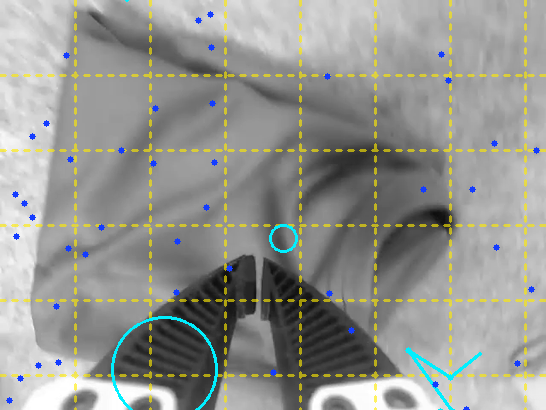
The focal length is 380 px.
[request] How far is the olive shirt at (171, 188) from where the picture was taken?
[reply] 18.2 centimetres.
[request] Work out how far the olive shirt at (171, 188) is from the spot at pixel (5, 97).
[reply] 8.5 centimetres.
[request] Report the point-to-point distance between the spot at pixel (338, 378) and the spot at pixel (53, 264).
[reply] 17.4 centimetres.
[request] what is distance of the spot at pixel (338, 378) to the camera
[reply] 8.2 centimetres.
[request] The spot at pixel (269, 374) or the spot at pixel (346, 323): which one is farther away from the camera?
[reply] The spot at pixel (269, 374).
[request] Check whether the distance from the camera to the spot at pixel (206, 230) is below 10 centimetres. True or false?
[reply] False.
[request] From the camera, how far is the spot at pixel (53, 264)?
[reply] 19.8 centimetres.
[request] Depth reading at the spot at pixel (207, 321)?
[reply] 10.0 centimetres.
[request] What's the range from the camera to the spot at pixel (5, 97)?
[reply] 17.5 centimetres.
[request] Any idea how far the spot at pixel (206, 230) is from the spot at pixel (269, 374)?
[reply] 9.9 centimetres.
